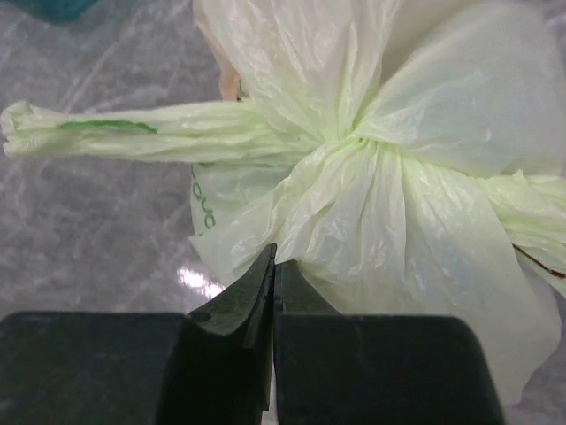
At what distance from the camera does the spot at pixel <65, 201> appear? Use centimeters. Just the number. 33.8
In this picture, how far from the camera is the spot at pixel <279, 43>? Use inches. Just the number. 6.0
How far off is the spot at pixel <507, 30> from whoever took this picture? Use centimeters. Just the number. 14.4
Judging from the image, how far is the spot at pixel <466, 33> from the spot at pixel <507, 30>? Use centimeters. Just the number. 1.9
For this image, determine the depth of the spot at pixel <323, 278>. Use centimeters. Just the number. 12.6
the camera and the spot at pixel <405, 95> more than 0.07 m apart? yes
